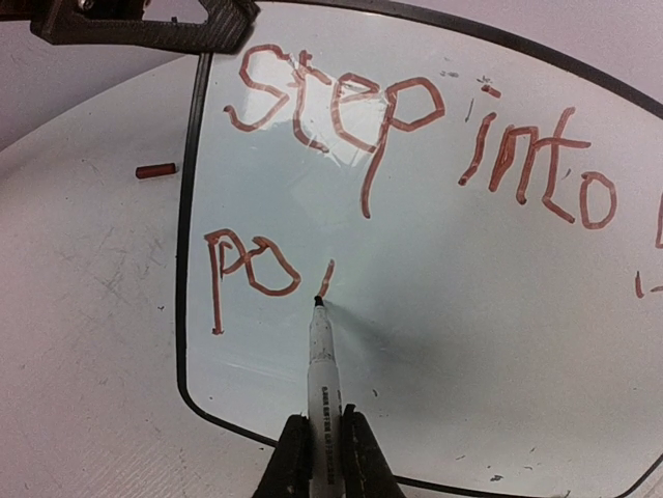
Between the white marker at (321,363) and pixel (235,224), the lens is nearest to the white marker at (321,363).
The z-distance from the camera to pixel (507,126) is 4.1 inches.
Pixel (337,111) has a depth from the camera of 4.6 inches.
